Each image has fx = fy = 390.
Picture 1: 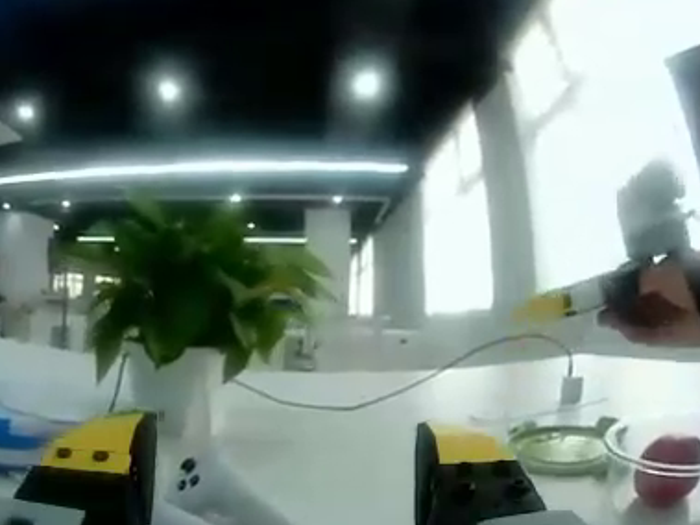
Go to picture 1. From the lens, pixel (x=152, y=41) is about 2.4m away.
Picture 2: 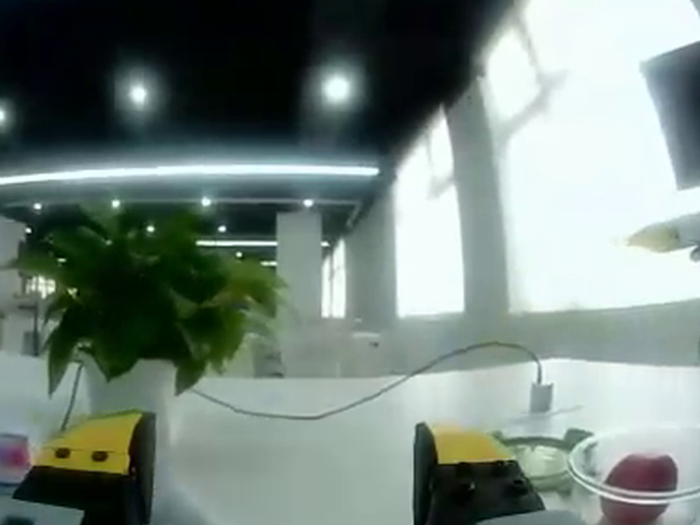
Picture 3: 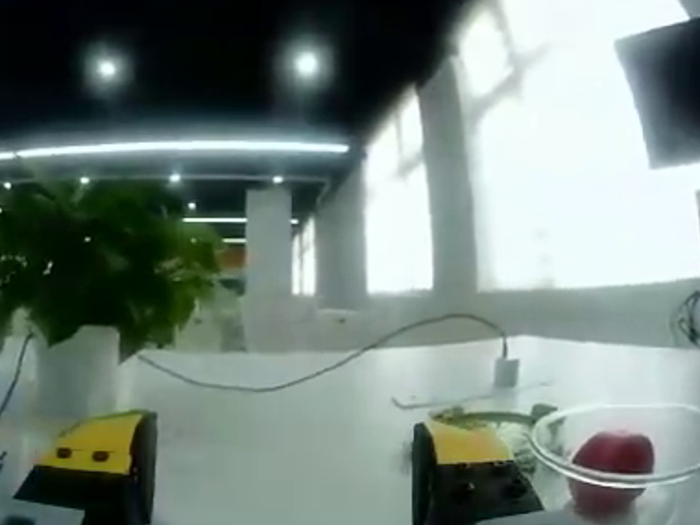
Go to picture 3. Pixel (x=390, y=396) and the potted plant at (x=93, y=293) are 0.5m apart.
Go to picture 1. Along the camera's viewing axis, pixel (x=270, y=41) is 2.6m out.
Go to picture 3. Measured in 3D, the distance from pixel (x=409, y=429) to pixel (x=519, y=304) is 1.8m.
